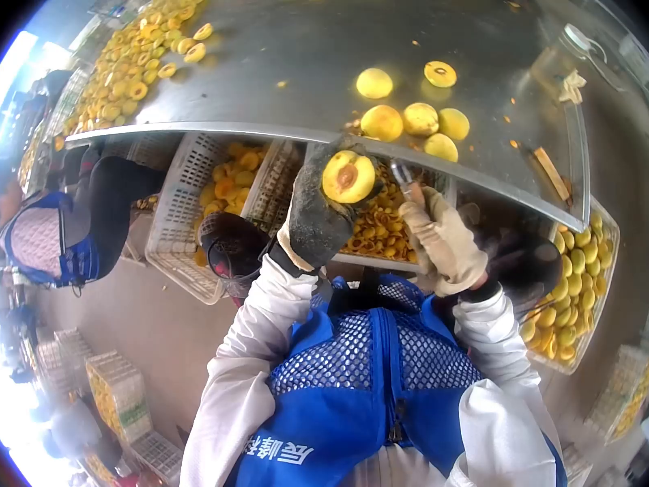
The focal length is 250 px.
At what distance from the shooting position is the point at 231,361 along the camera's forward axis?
0.271 m

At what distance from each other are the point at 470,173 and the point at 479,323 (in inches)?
8.97

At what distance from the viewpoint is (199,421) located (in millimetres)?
180

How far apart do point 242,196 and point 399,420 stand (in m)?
0.717

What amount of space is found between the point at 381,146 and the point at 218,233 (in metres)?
0.339

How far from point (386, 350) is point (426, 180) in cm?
68.6

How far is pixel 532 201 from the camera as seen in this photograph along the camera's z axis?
307mm

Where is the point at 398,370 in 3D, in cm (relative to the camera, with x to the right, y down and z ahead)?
(6.8, 11.7, 20.2)

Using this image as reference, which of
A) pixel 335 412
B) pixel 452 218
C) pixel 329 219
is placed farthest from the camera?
pixel 329 219

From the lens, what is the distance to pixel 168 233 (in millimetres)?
746

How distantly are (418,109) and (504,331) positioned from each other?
0.378 m

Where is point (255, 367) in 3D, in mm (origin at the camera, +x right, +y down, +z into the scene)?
(-86, 152, 272)

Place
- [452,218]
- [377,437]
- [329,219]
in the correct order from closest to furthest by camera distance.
1. [377,437]
2. [452,218]
3. [329,219]

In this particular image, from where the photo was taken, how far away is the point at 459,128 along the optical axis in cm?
36.5

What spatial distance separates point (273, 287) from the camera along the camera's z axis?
0.980 feet

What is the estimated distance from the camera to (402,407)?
0.547 feet

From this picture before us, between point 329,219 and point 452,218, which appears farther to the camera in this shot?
point 329,219

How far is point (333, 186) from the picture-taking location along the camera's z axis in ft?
0.984

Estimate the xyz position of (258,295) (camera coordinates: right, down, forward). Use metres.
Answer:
(-0.084, 0.065, 0.302)

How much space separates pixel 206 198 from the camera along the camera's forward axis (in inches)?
34.87

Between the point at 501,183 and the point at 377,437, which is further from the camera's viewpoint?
the point at 501,183

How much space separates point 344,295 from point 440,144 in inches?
11.85

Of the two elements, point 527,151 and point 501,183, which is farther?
point 527,151
